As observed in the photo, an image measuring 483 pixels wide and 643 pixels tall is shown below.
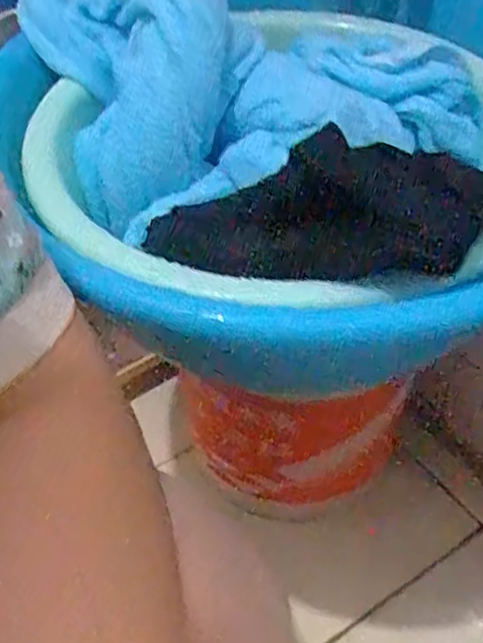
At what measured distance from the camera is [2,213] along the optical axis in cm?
25.7

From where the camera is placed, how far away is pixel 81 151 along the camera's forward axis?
0.549 m

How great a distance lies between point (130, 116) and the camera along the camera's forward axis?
525 mm

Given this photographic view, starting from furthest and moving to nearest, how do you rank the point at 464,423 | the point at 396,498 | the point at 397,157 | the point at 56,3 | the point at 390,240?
the point at 396,498, the point at 464,423, the point at 56,3, the point at 390,240, the point at 397,157

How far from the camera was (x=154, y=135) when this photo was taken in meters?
0.523

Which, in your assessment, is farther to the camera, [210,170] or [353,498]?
[353,498]

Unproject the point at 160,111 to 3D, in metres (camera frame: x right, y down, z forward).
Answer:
(-0.062, -0.160, 0.514)

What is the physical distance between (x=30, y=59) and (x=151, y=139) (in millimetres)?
122

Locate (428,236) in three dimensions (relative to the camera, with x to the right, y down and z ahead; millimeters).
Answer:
(125, -57, 450)

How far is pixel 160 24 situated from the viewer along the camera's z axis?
19.03 inches

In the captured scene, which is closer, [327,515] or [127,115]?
[127,115]

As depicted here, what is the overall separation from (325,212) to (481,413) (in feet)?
1.023

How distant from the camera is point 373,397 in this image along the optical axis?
2.131 feet

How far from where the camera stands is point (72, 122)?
544mm

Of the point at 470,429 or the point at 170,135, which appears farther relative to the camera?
the point at 470,429

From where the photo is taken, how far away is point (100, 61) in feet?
1.702

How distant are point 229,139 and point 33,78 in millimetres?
177

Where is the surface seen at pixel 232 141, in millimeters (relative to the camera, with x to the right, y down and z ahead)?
(-6, -132, 496)

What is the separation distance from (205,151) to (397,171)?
0.166 m

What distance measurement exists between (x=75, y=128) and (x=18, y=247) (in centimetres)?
32.0

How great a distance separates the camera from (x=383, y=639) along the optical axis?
700mm

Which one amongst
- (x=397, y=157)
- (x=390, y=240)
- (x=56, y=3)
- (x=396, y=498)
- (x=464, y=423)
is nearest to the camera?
(x=397, y=157)

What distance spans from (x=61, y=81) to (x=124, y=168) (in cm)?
8.3
